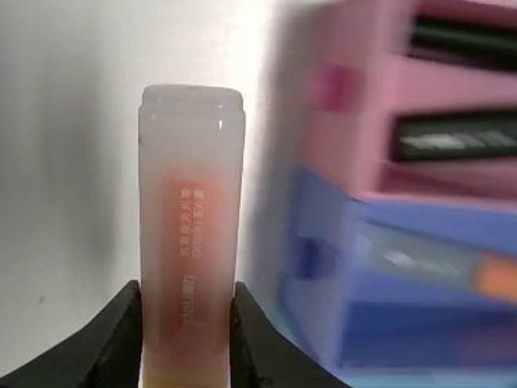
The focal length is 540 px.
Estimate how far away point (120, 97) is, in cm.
24.5
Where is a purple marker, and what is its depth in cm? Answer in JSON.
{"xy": [451, 42], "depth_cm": 23.3}
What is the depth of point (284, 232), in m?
0.276
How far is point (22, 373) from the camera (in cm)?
8.5
